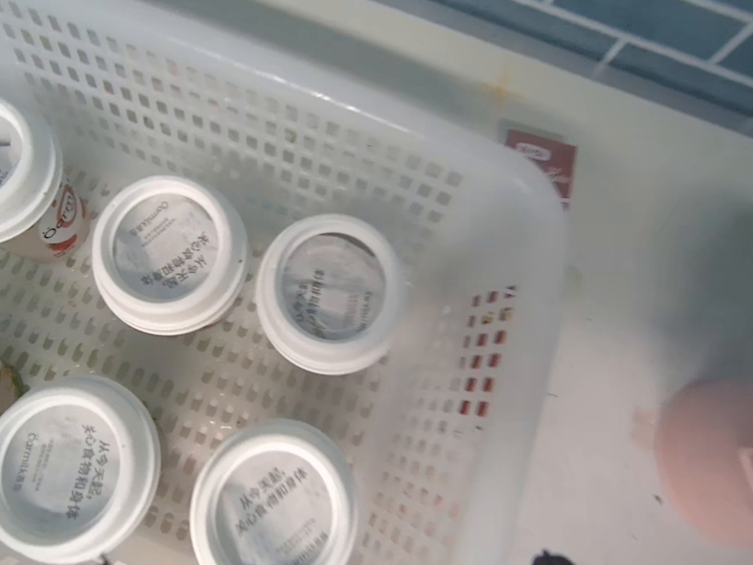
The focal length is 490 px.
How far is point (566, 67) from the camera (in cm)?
37.8
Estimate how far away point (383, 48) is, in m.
0.362
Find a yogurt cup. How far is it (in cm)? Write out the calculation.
Position in the image: (72, 448)
Edges: (13, 405), (127, 536)
Apparent size = √((127 - 13)² + (536 - 405)²) = 174 px
Real size ≈ 7.1 cm
Depth = focal length × real size / apparent size = 490 × 7.1 / 174 = 20.0 cm
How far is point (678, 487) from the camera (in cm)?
28.7
